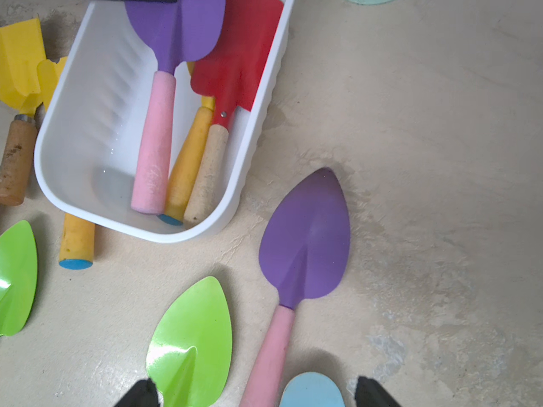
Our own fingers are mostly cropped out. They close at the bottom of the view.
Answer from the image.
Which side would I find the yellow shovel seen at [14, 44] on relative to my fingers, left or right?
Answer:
left
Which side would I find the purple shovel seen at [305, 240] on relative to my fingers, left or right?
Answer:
right
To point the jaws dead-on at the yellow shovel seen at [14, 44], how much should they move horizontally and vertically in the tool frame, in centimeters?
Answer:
left: 26.0 cm, then up: 12.2 cm
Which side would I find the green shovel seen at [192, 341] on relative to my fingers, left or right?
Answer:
left
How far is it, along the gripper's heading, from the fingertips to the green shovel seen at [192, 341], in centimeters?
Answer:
12.4 cm
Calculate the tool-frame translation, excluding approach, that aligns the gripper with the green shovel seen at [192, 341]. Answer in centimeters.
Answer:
left: 5.5 cm, then down: 10.2 cm
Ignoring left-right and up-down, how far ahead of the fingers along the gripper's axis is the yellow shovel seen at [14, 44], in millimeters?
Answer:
296 mm
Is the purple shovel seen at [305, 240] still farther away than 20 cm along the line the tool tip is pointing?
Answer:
no
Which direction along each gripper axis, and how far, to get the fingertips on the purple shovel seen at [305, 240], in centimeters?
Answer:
right: 4.3 cm, then down: 2.6 cm, then forward: 15.7 cm
